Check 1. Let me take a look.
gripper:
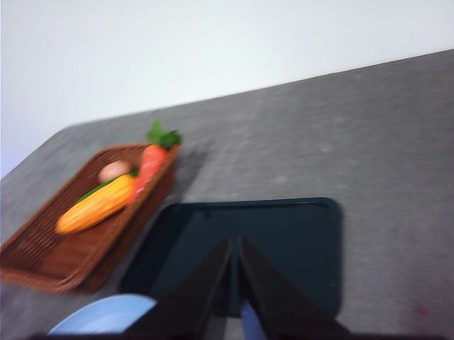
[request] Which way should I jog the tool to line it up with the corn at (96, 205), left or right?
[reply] left
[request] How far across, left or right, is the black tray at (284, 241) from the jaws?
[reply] right by 6.0 cm
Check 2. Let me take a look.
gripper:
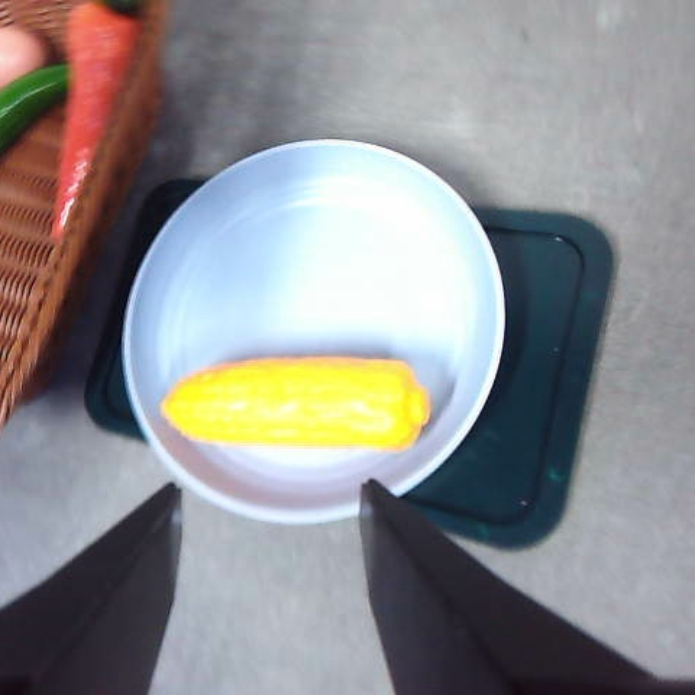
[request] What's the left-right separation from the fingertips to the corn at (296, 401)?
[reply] right by 1.2 cm
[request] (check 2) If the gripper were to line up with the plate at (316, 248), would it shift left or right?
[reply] right
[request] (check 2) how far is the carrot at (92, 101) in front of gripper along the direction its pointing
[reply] around 29.2 cm
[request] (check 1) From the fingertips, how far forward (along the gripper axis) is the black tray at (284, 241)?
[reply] around 21.5 cm
